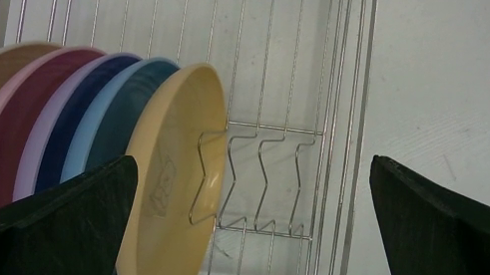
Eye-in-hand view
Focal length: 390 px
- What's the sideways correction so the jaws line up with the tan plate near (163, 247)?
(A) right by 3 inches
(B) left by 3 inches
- B
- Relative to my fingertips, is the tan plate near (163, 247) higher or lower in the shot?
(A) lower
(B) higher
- A
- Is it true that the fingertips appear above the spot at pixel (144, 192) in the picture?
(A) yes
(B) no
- A
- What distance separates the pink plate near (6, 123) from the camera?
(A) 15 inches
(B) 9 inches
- B
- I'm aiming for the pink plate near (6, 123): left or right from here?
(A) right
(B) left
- B
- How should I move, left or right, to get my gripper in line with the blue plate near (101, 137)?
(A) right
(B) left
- B
